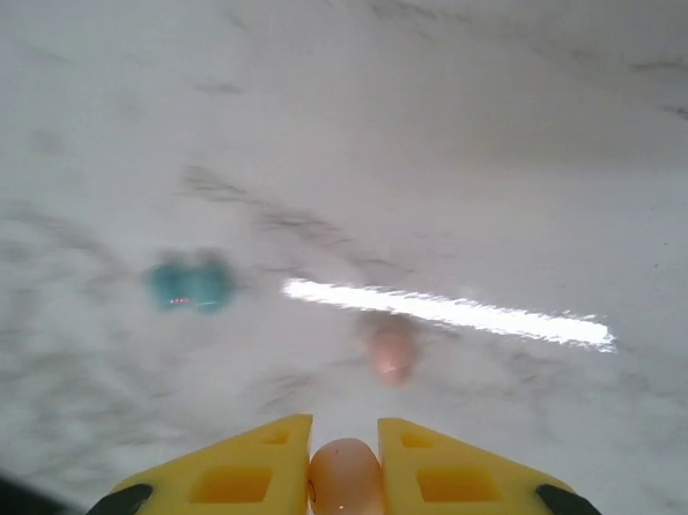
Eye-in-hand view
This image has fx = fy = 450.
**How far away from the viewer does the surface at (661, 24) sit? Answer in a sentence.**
The surface at (661, 24) lies at roughly 11.2 centimeters from the camera.

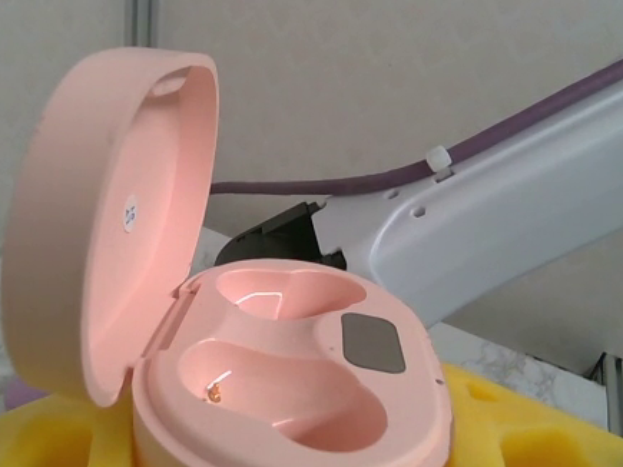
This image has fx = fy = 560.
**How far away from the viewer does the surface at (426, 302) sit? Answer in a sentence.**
The surface at (426, 302) lies at roughly 23.1 centimeters from the camera.

